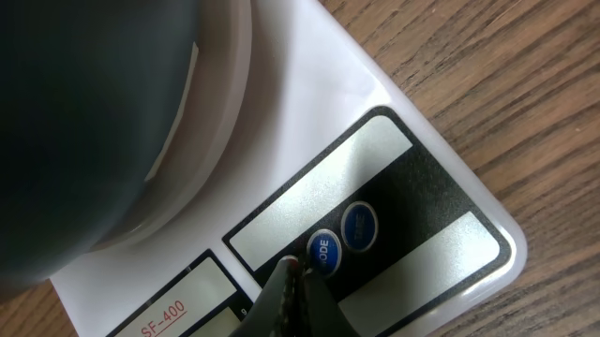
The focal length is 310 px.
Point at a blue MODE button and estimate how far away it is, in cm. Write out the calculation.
Pixel: (322, 252)
Opposite edges: (319, 230), (330, 275)
Span in the image = sqrt((330 - 319)^2 + (275 - 230)^2) = 46 px
Physical span ≈ 1.4 cm
Distance from the camera = focal length * physical span / span in the image = 310 * 1.4 / 46 = 9.4 cm
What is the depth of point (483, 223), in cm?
8.3
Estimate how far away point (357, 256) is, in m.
0.092
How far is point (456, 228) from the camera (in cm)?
8.5
